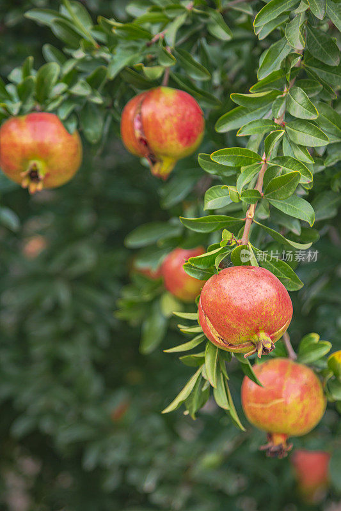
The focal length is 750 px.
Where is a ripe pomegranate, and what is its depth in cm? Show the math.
Position in the image: (283, 402)
Edges: (281, 457), (285, 358)
Span in the image = √((285 - 281)² + (457 - 358)²) = 99 px
True span ≈ 9.0 cm
Depth = focal length · true span / span in the image = 750 · 9.0 / 99 = 68.2 cm
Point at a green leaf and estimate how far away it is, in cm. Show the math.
Position in the image: (211, 223)
Edges: (182, 223), (243, 221)
Span in the image = √((243 - 182)² + (223 - 221)²) = 61 px
True span ≈ 5.1 cm
Depth = focal length · true span / span in the image = 750 · 5.1 / 61 = 62.7 cm
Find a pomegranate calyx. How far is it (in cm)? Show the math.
Position in the image: (33, 177)
Edges: (30, 193), (37, 161)
Span in the image = √((37 - 30)² + (193 - 161)²) = 33 px
True span ≈ 3.4 cm
Depth = focal length · true span / span in the image = 750 · 3.4 / 33 = 77.3 cm
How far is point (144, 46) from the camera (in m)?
0.752
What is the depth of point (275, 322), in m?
0.571
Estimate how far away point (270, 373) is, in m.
0.700
